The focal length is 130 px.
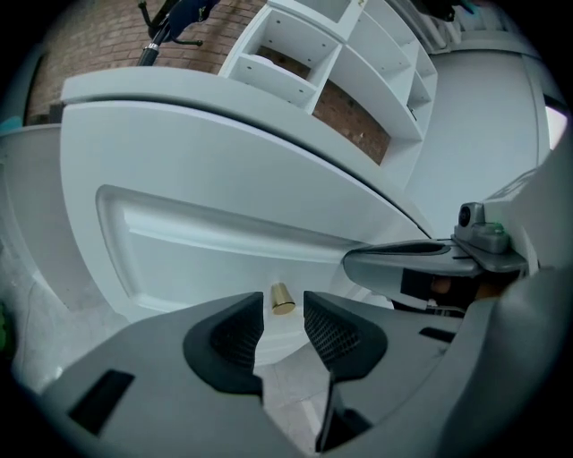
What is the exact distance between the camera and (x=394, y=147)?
705 mm

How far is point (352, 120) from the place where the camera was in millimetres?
667

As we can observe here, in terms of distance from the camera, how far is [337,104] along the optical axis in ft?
1.958

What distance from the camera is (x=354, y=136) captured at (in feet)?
2.379

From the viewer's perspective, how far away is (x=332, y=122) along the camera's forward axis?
0.651m

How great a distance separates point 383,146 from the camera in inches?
31.32

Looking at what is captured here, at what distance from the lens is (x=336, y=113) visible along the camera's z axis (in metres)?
0.624

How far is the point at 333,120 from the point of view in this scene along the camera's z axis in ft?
2.113
